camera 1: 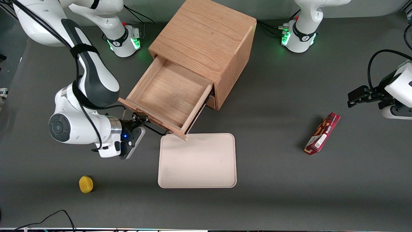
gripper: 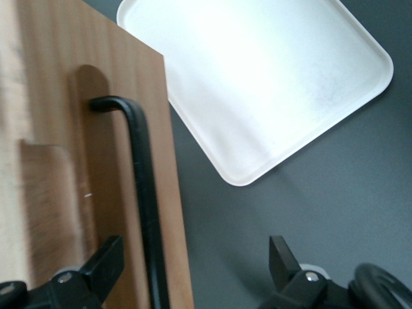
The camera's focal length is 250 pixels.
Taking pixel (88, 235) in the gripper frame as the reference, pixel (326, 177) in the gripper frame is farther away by 199 mm.
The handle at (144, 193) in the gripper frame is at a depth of 151 mm.
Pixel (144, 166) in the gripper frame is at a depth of 153 mm.
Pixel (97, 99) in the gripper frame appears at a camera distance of 158 mm.
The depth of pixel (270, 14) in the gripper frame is 354 mm.
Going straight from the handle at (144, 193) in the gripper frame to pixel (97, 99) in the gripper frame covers 68 mm.
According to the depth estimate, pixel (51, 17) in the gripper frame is 140 mm from the camera.
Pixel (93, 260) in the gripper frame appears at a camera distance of 112 mm.
